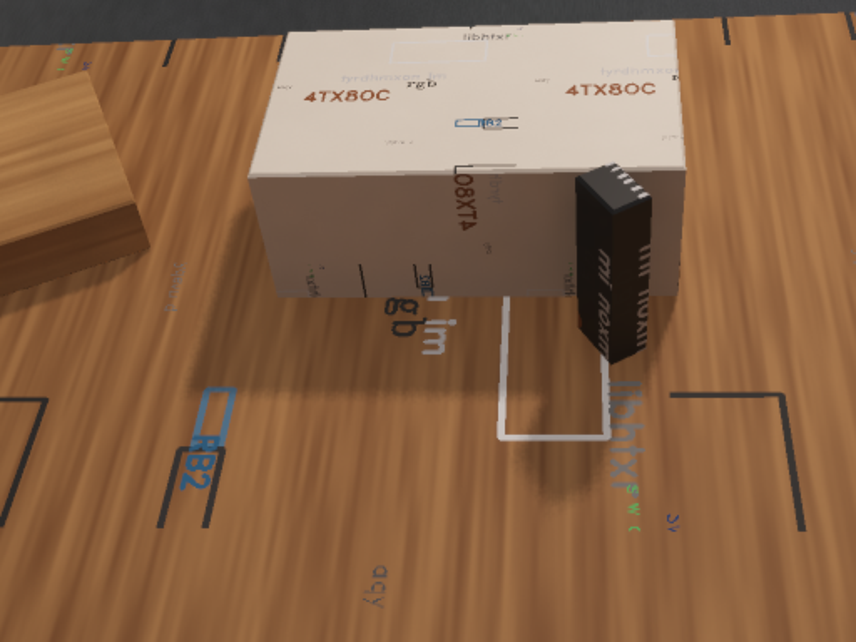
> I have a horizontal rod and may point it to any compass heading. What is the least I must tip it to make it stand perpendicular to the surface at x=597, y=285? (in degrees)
0°
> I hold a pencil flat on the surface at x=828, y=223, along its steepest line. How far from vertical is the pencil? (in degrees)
90°
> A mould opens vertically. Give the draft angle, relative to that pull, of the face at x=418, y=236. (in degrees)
0°
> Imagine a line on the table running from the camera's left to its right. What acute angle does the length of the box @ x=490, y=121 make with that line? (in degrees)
5°
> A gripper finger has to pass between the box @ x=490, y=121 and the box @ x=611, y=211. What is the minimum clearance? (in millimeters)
6mm
